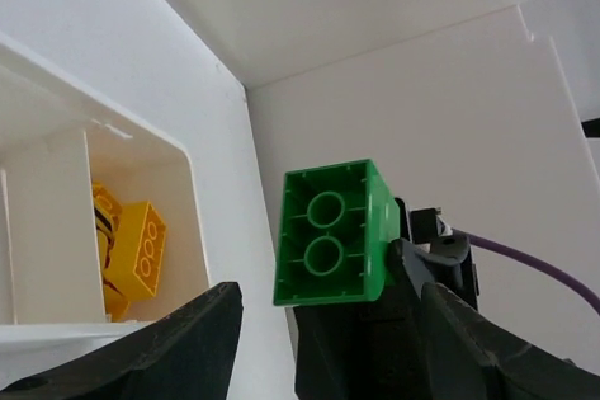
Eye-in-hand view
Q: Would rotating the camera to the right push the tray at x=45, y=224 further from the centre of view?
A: yes
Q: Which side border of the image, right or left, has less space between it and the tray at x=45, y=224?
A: left
